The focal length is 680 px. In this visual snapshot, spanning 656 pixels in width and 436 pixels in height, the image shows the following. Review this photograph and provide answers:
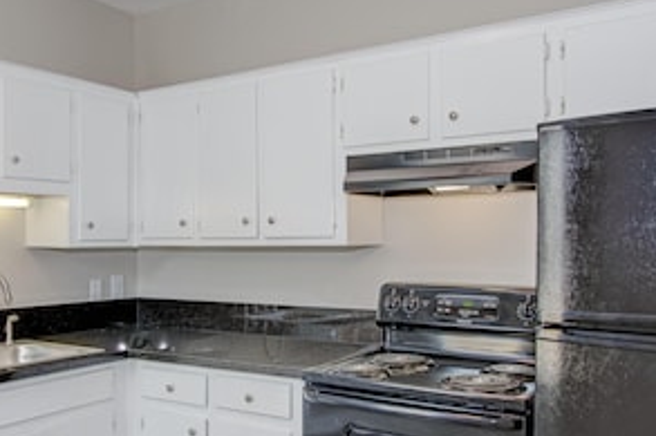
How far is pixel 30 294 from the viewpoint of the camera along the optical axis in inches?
131

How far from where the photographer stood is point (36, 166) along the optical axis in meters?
3.00

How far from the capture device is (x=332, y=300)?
324cm

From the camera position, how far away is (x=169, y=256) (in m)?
3.81

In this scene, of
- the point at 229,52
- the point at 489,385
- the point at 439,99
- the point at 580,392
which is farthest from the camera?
the point at 229,52

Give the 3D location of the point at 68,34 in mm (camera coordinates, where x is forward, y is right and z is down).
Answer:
(3594, -1372, -962)

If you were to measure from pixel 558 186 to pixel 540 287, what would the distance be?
291 millimetres

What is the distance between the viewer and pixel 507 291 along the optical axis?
8.74 ft

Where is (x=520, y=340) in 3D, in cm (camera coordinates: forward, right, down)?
(262, 73, 47)

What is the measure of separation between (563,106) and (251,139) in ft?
4.42

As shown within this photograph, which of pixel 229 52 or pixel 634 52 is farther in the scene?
pixel 229 52

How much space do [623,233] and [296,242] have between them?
57.7 inches

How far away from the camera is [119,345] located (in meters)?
3.13

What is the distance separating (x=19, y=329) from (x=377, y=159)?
1.93m

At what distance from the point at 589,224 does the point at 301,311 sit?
5.66 ft

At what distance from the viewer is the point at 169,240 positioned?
3.39m

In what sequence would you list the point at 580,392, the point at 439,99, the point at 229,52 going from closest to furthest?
the point at 580,392 → the point at 439,99 → the point at 229,52

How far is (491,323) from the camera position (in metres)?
2.67

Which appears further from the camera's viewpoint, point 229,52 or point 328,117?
point 229,52

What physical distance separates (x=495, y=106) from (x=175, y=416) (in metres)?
1.79

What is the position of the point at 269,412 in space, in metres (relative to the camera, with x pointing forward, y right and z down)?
(2.58, -0.23, 0.75)

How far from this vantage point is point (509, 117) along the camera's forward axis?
8.22ft

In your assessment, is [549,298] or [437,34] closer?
[549,298]
